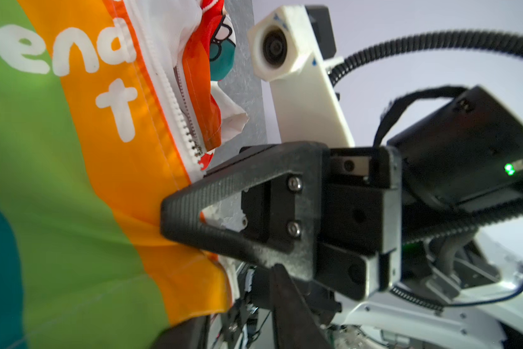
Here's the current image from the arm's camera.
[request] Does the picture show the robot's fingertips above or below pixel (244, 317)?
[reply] The robot's fingertips appear above pixel (244, 317) in the picture.
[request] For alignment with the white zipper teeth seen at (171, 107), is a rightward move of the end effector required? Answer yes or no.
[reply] No
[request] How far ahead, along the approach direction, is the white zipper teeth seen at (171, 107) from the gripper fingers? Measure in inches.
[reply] Something like 1.3 in.
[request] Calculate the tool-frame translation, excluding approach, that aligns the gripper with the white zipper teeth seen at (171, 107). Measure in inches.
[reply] Move the gripper 1.1 in left and 2.5 in up.
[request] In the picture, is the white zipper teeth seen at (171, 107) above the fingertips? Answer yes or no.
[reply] Yes.
